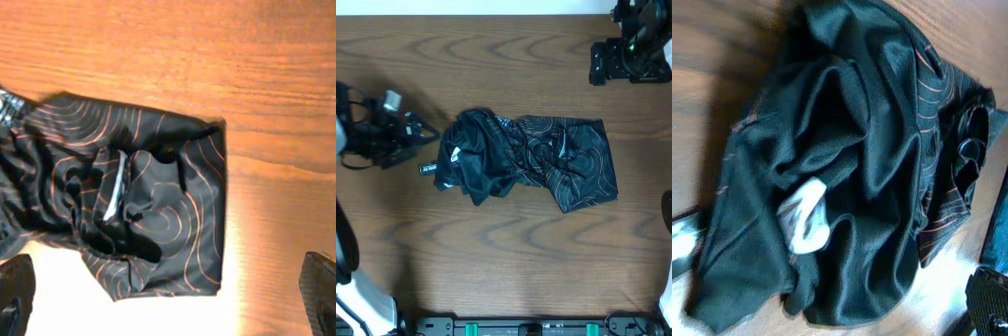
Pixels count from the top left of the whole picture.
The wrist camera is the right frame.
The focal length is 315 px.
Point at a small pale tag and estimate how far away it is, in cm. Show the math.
Position in the image: (807, 217)
Edge pixels: (800, 185), (806, 253)
Span in pixels = sqrt((806 - 800)^2 + (253 - 185)^2) = 68 px
True span: about 3.4 cm
Depth = focal length * true span / span in pixels = 315 * 3.4 / 68 = 15.8 cm
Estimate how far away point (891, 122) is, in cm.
17.1
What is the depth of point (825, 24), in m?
0.14
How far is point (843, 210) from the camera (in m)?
0.17
